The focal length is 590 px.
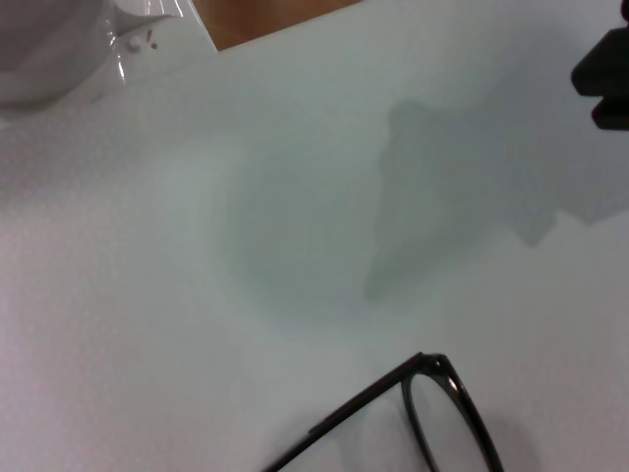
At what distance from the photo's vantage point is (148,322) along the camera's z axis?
8.11 inches

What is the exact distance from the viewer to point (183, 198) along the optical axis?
0.692 ft

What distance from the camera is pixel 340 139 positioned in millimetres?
230

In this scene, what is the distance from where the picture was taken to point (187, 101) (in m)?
0.213

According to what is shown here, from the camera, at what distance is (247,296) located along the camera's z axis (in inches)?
8.47

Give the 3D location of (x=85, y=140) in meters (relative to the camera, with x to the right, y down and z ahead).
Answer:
(-0.079, -0.033, 0.202)

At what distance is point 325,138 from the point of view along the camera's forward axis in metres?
0.229

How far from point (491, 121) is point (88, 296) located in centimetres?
17.2

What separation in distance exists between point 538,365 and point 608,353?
0.037 meters

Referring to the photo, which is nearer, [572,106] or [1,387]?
[1,387]

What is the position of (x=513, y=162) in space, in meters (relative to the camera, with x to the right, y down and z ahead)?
(0.081, -0.031, 0.251)

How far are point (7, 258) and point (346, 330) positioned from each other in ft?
0.389

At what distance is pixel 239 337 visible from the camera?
0.214 metres

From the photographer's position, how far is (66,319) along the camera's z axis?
0.201 meters

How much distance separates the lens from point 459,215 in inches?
9.47

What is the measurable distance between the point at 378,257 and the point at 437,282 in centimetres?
2.6

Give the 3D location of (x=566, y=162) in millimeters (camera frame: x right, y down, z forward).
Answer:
(107, -33, 263)

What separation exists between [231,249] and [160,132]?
0.157 ft

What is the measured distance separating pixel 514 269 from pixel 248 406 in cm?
12.0
